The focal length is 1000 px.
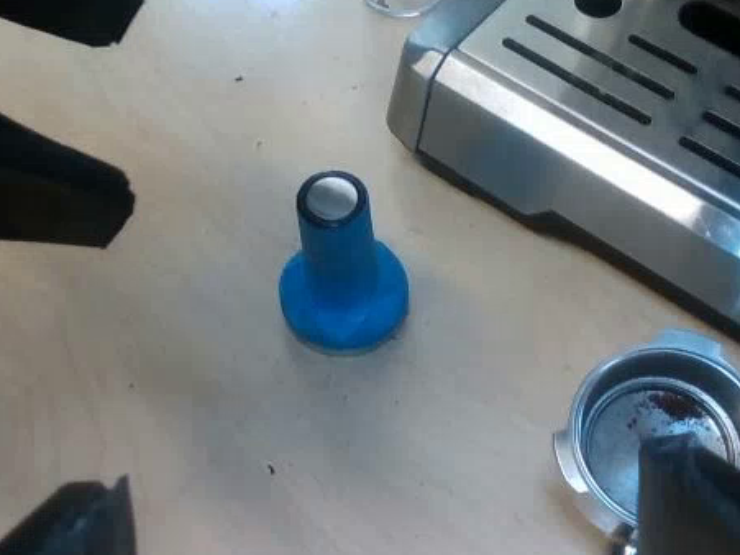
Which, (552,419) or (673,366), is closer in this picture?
(673,366)

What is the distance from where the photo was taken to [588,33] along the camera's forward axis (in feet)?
1.287

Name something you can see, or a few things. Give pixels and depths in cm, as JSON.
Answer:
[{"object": "metal holder", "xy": [670, 421], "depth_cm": 31.9}, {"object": "espresso machine", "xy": [678, 109], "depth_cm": 37.2}, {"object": "blue tamper", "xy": [342, 281], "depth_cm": 36.2}]

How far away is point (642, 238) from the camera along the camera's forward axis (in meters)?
0.366

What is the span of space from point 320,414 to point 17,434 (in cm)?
11.3

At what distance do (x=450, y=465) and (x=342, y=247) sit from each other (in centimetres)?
8.9

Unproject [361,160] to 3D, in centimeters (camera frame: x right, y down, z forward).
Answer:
(-0.4, -5.1, 43.6)

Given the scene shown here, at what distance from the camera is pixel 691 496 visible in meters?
0.099

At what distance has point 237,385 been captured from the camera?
0.381m

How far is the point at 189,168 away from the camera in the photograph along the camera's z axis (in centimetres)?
43.5

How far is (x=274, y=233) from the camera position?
416 mm

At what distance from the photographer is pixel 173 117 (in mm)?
451

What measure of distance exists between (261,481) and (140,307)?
0.090m

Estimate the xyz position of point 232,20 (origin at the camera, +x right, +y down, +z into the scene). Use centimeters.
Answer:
(-6.5, -12.2, 48.1)

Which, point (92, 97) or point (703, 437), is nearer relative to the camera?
point (703, 437)

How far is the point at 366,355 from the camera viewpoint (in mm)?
386

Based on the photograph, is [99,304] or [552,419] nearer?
[552,419]

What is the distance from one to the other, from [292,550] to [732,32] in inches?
10.15
